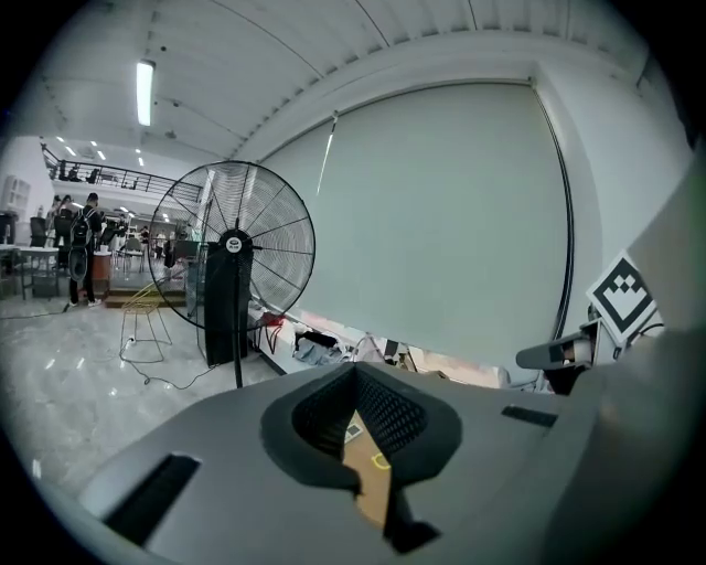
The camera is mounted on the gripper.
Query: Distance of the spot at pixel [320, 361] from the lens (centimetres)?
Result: 97.3 centimetres.
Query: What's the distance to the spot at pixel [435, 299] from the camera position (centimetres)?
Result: 86.3 centimetres.
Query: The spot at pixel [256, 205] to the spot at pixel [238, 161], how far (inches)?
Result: 8.9 inches.
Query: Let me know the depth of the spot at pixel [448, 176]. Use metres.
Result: 0.800 metres.
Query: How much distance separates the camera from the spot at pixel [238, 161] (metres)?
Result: 0.565 metres.
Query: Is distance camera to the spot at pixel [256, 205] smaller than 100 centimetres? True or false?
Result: True.
